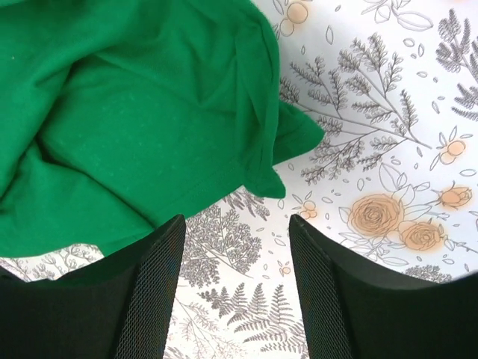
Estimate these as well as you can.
For horizontal centring in the image, the green cloth near (143, 110) has to move to the right.
From the camera's view, relative to the green cloth near (143, 110), the table cloth near (382, 71) is on the right.
